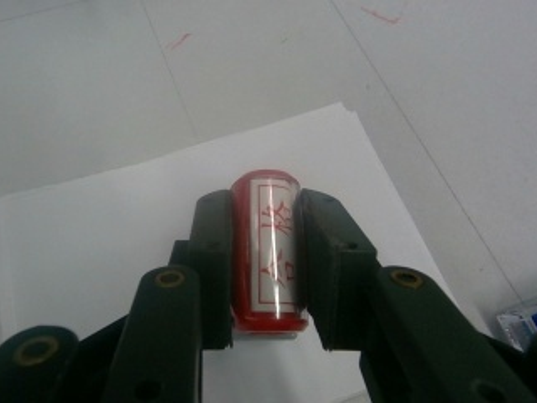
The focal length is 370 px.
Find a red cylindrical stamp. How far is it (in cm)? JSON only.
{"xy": [269, 306], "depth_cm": 9.0}
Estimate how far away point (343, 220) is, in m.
0.09
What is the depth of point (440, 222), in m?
0.15
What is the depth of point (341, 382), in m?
0.12
